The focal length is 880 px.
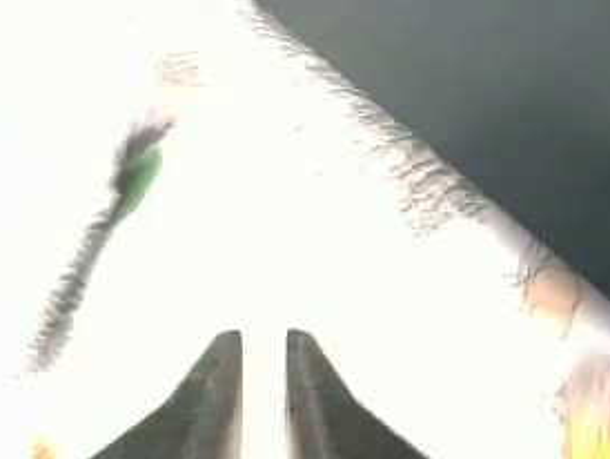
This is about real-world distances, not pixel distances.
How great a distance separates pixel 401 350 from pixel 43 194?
0.120 metres

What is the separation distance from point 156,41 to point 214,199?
0.134ft

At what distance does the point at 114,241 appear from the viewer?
9.53 inches

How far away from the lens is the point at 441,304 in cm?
18.9

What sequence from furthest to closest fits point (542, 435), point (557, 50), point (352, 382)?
1. point (352, 382)
2. point (542, 435)
3. point (557, 50)

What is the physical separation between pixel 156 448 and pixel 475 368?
0.110m

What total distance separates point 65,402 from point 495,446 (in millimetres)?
147

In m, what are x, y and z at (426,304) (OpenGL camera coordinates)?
(0.026, -0.016, -0.191)

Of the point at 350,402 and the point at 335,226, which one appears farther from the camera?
the point at 335,226

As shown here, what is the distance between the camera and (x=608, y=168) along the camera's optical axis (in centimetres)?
13.4

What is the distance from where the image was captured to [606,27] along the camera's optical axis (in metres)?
0.129

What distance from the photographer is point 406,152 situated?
0.183 metres

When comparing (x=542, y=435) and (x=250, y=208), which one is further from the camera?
(x=250, y=208)

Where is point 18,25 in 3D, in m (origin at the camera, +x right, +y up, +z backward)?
(-0.079, 0.056, -0.239)

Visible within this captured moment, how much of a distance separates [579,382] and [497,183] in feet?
0.177

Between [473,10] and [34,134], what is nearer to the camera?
[473,10]

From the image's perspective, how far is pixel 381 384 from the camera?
8.02 inches

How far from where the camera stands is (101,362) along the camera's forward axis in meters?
0.261

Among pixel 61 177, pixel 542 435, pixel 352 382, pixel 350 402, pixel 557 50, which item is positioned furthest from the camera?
pixel 61 177

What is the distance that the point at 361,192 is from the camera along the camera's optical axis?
19.2 cm

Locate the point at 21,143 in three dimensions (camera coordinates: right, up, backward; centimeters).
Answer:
(-8.3, 2.5, -25.3)

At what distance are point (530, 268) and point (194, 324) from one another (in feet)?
0.316

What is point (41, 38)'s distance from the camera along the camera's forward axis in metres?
0.236
